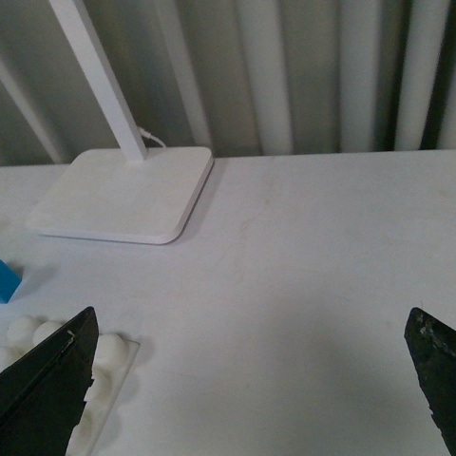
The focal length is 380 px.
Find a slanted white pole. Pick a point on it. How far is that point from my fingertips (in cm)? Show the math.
Where the fingertips would meet: at (242, 317), depth ≈ 10.0 cm
Slanted white pole: at (72, 16), depth ≈ 37.6 cm
Forward = object depth − fingertip depth = 37.6 − 10.0 = 27.6 cm
Right of the fingertips ≈ -14.9 cm
Down from the fingertips ≈ -23.9 cm
Total distance = √(forward² + right² + down²) = √(27.6² + (-14.9)² + (-23.9)²) = 39.4 cm
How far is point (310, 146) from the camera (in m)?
0.52
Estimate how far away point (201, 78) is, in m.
0.48
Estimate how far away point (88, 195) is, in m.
0.49
